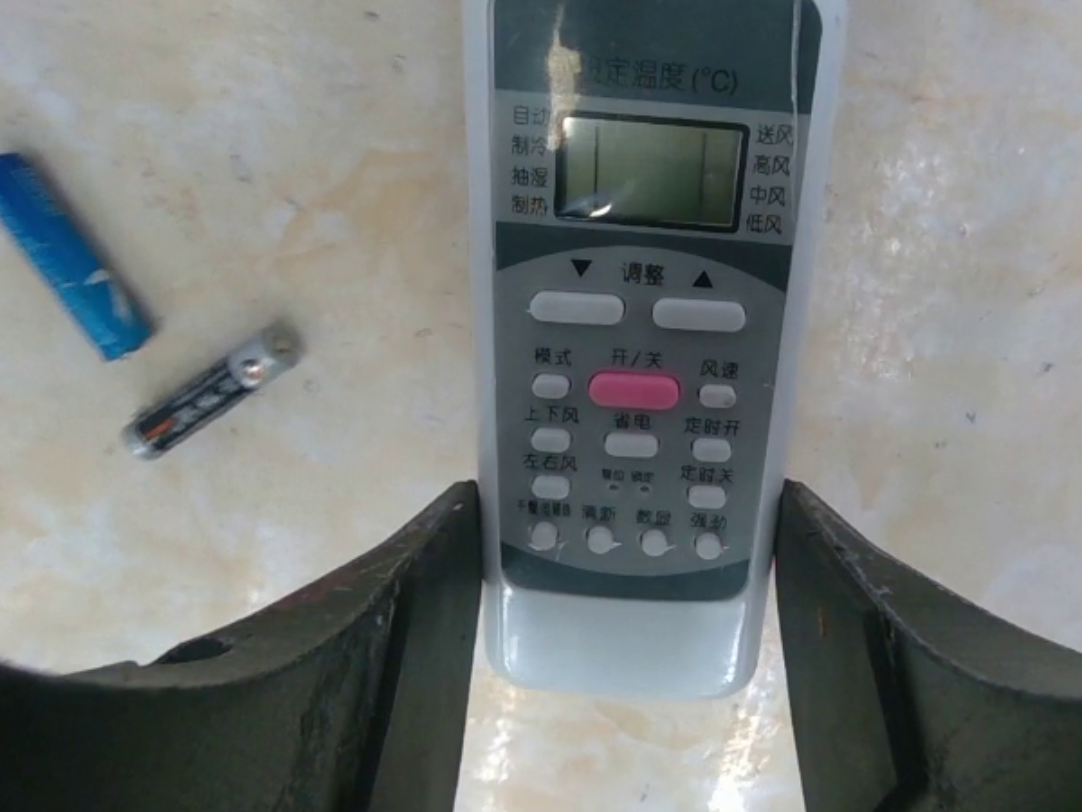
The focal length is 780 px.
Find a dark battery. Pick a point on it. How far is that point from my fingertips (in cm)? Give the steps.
Where the fingertips would meet: pixel (634, 499), depth ≈ 14.9 cm
Dark battery: pixel (264, 358), depth ≈ 16.0 cm
Ahead = object depth − fingertip depth = 16.0 − 14.9 = 1.1 cm
Right of the fingertips ≈ -7.6 cm
Down from the fingertips ≈ -2.7 cm
Straight-line distance = √(ahead² + right² + down²) = √(1.1² + (-7.6)² + (-2.7)²) = 8.1 cm
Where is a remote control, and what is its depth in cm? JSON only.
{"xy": [651, 60], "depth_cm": 10.6}
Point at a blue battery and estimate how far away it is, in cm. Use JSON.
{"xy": [4, 177], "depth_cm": 14.8}
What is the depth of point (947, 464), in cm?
17.1
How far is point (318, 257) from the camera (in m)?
0.16
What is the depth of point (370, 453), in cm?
17.5
